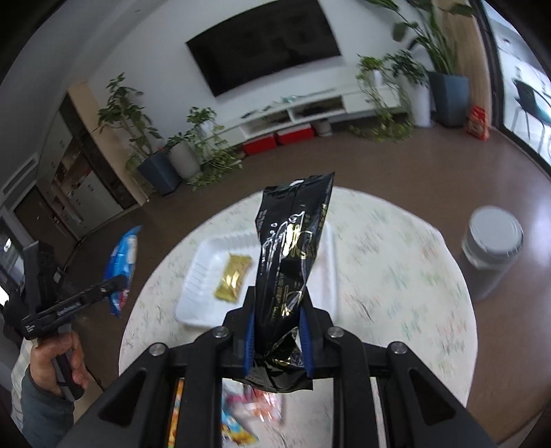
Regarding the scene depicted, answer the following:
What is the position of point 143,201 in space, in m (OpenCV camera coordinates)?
(-1.897, -0.544, 2.554)

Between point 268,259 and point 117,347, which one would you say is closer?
point 268,259

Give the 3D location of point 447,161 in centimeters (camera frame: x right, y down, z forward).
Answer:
(126.2, -57.1, 109.1)

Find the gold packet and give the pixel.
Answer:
[232, 277]

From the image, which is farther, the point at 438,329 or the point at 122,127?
the point at 122,127

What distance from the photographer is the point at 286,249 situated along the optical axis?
0.342ft

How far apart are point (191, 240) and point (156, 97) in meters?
2.241

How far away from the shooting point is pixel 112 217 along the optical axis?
284.2 cm

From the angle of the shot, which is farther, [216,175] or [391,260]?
[216,175]

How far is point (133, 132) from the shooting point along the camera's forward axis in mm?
1864

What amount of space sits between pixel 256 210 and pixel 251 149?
74.09 inches

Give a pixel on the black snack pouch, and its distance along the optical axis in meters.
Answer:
(293, 241), 0.105 meters

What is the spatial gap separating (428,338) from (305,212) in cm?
23.3

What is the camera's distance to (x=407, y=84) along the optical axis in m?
1.293

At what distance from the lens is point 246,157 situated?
2.214m

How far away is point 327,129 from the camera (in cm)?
186.7

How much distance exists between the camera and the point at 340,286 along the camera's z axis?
0.960 ft

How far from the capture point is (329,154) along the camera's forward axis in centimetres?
164.3

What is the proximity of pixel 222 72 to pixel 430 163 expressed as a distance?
1.994 metres
